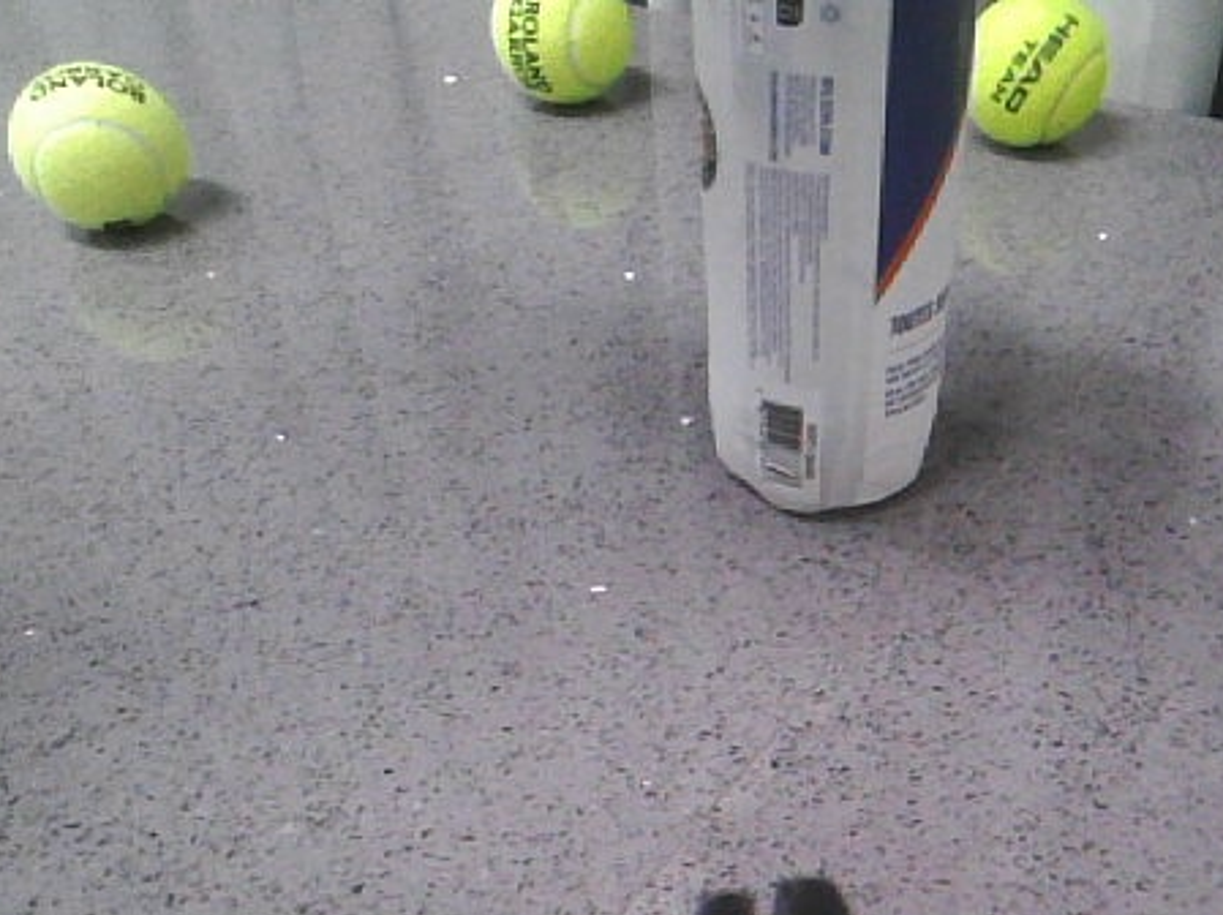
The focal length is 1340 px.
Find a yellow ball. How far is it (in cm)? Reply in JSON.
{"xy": [96, 137], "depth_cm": 55.1}
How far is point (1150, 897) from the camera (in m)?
0.318
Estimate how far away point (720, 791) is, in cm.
34.6
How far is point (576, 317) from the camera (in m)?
0.522
